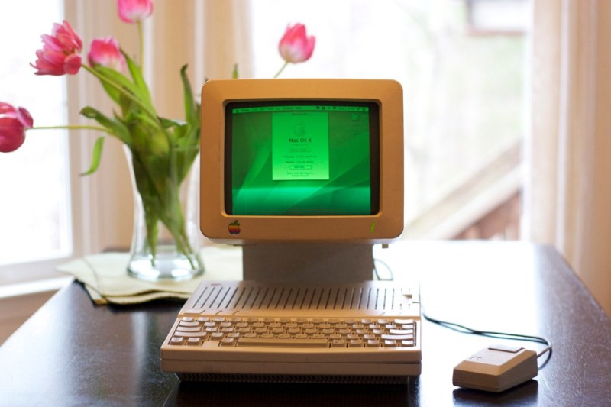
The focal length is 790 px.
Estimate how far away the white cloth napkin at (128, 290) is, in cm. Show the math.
Endpoints: (59, 270), (241, 258)
Physical size ≈ 34.9 cm
Size in the image = √((241 − 59)² + (270 − 258)²) = 182 px
Depth = focal length × physical size / size in the image = 790 × 34.9 / 182 = 151.5 cm
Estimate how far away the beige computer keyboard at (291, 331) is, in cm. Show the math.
Endpoints: (168, 332), (421, 331)
Physical size ≈ 30.6 cm
Size in the image = √((421 − 168)² + (332 − 331)²) = 253 px
Depth = focal length × physical size / size in the image = 790 × 30.6 / 253 = 95.5 cm
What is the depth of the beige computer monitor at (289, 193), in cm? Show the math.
Endpoints: (199, 180), (404, 180)
Physical size ≈ 29.1 cm
Size in the image = 404 − 199 = 205 px
Depth = focal length × physical size / size in the image = 790 × 29.1 / 205 = 112.1 cm
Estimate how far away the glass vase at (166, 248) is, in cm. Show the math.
Endpoints: (128, 147), (132, 277)
Physical size ≈ 24.1 cm
Size in the image = √((132 − 128)² + (277 − 147)²) = 130 px
Depth = focal length × physical size / size in the image = 790 × 24.1 / 130 = 146.5 cm
